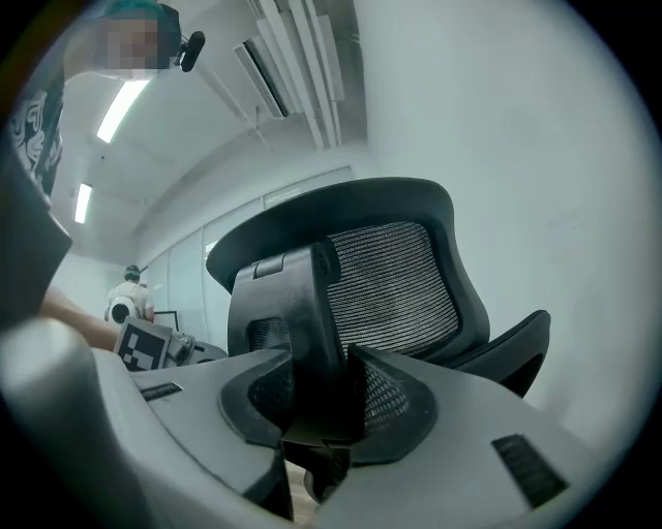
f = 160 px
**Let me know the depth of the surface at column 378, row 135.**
114.5 cm

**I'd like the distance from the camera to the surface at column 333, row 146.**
159.1 cm

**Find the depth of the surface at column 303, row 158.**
164.3 cm

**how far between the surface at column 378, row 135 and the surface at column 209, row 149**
221.6 cm

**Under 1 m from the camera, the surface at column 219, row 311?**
no

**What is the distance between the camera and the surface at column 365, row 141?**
153.2 cm

